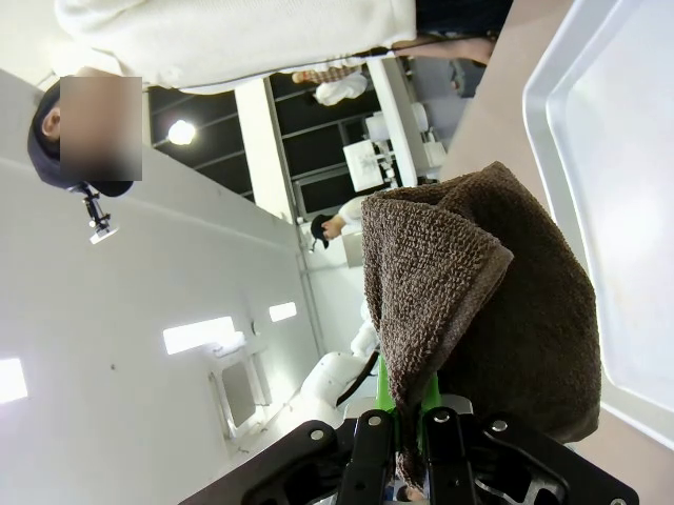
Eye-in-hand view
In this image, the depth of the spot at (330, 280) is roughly 5832 mm.
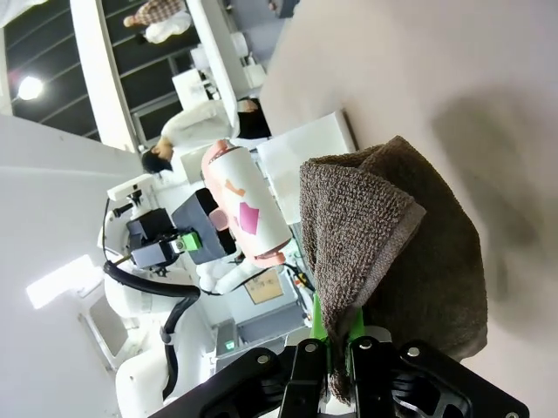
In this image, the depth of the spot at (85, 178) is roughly 3257 mm.
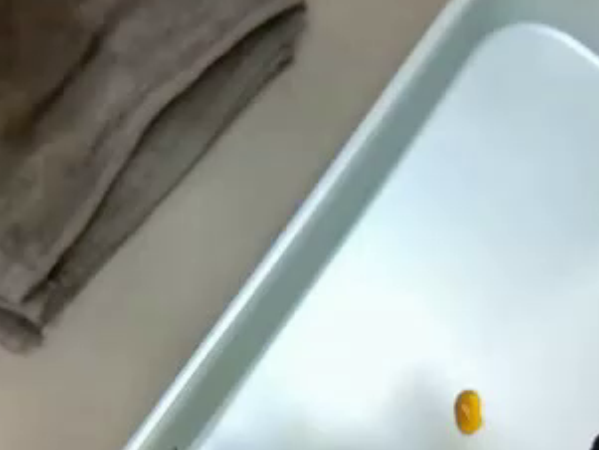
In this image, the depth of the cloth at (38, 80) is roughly 247 mm.
